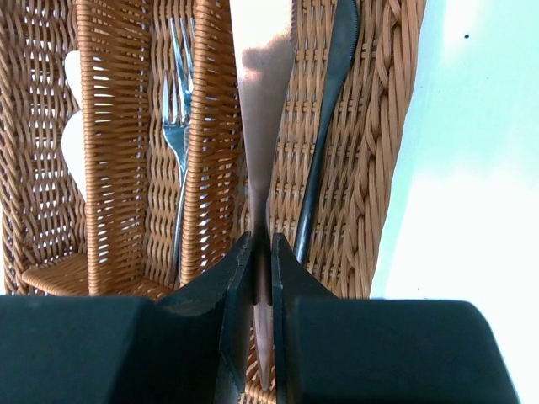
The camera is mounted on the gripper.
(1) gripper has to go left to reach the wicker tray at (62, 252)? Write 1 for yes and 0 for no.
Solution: 1
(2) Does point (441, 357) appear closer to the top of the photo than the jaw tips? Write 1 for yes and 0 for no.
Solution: 0
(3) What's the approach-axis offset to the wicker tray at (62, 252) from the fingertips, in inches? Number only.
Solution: 3.1
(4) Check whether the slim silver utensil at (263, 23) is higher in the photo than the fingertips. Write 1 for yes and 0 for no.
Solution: 1
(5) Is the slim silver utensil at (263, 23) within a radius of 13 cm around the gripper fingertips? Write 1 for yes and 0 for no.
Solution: 1
